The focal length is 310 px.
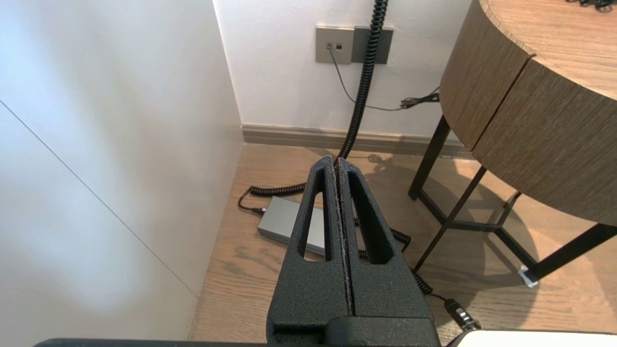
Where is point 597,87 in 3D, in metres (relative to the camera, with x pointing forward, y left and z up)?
(0.284, -0.263, 0.080)

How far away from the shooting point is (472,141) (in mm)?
421

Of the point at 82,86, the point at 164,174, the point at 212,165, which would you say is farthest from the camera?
the point at 212,165

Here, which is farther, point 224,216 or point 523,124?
point 224,216

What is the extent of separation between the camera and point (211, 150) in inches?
28.94

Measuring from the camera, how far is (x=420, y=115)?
86.4cm

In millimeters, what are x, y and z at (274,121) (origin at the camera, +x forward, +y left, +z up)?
(940, 103, 165)

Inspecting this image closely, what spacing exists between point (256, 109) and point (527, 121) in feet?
2.304

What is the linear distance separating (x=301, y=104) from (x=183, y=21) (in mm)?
387

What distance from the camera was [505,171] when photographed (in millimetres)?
394

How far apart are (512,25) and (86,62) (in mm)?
481

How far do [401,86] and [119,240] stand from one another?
0.690 m

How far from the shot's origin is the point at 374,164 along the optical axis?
3.111ft

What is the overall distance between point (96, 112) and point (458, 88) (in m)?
0.461

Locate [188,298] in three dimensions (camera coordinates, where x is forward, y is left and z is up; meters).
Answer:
(0.667, 0.258, -0.261)

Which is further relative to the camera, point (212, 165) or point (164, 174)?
point (212, 165)

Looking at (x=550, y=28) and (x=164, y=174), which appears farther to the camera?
(x=164, y=174)

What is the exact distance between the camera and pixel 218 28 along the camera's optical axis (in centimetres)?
71.2

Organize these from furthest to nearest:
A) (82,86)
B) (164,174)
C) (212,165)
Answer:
(212,165)
(164,174)
(82,86)

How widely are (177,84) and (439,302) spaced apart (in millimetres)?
713

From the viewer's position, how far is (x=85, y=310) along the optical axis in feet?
1.220

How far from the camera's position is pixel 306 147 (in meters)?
0.998

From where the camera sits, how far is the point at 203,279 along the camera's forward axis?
74.5cm
